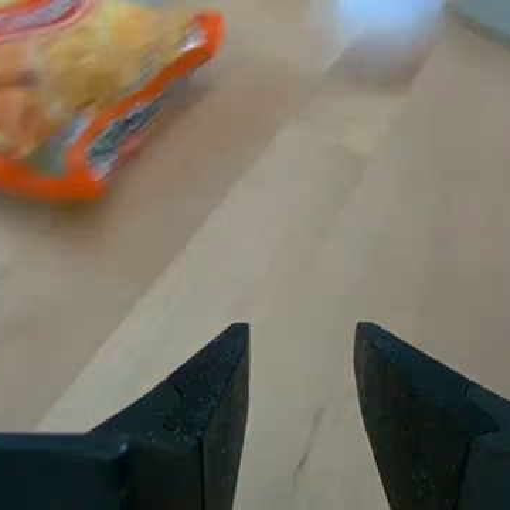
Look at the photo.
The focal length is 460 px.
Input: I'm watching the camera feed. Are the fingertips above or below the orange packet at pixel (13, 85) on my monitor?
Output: The fingertips appear below the orange packet at pixel (13, 85) in the picture.
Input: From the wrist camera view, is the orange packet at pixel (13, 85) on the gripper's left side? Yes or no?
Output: Yes.
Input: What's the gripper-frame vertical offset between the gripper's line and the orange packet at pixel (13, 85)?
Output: In the gripper frame, the orange packet at pixel (13, 85)'s up/down displacement from the approach line is 58 mm up.
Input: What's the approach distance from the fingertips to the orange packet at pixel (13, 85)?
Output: In the gripper's forward direction, the gap from the tips to the orange packet at pixel (13, 85) measures 73 mm.
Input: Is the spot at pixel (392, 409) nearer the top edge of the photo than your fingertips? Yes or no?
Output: No.
